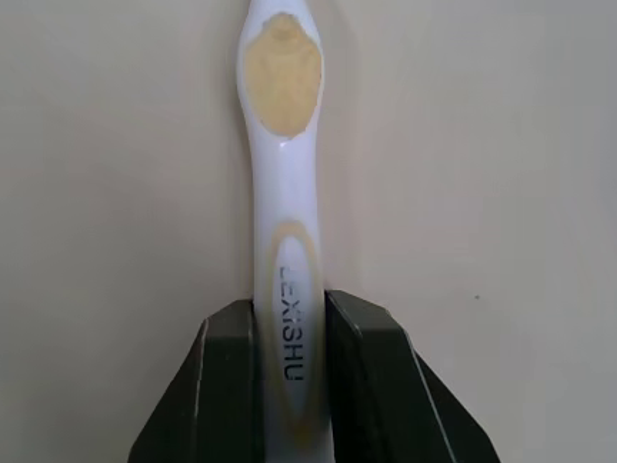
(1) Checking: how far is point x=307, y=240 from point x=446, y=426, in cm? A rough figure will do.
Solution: 4 cm
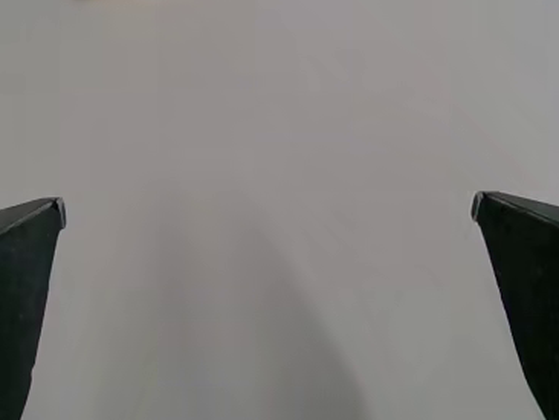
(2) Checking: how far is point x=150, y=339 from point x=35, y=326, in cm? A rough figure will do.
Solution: 5 cm
